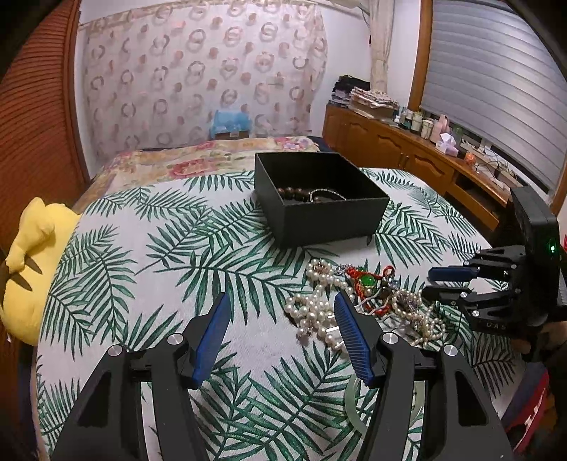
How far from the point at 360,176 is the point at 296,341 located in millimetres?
216

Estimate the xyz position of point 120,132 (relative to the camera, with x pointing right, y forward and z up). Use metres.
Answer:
(-1.498, 1.398, 0.999)

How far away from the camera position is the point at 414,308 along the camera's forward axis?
16.8 centimetres

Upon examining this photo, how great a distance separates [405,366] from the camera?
0.056 metres

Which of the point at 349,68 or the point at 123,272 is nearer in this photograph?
the point at 123,272

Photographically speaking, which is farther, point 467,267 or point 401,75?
point 401,75

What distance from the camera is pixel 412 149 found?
117.5 centimetres

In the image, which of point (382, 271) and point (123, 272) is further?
point (382, 271)

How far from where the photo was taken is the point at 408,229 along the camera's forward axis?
28.0 centimetres

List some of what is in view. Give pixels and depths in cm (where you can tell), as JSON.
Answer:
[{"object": "wooden cabinet", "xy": [407, 152], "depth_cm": 122.2}, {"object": "black open box", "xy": [319, 198]}, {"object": "yellow plush toy", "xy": [32, 262]}, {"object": "floral bedspread", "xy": [198, 159], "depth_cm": 107.7}]

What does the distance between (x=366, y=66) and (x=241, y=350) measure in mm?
2510

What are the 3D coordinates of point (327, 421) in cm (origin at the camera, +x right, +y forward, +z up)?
(3.0, 11.0, -12.4)

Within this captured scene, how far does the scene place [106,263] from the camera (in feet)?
0.598

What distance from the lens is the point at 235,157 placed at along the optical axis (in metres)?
1.126

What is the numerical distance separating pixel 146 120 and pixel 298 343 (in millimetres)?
2132

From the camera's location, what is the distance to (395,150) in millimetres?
1313

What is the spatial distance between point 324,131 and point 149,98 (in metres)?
1.796

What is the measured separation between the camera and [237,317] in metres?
0.166
